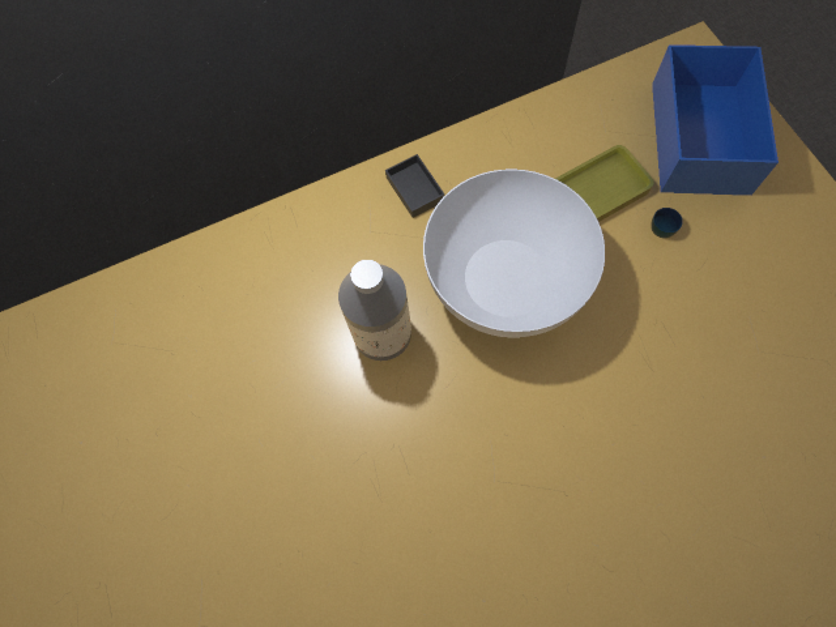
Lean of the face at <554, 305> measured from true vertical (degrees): 46
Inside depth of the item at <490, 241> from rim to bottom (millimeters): 83
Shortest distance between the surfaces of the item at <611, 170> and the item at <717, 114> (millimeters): 13
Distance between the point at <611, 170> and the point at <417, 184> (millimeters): 249
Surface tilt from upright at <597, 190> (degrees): 90
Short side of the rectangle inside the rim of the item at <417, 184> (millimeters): 44
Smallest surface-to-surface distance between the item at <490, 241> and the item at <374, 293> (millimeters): 31
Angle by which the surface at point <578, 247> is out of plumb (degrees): 32
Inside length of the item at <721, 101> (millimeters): 163
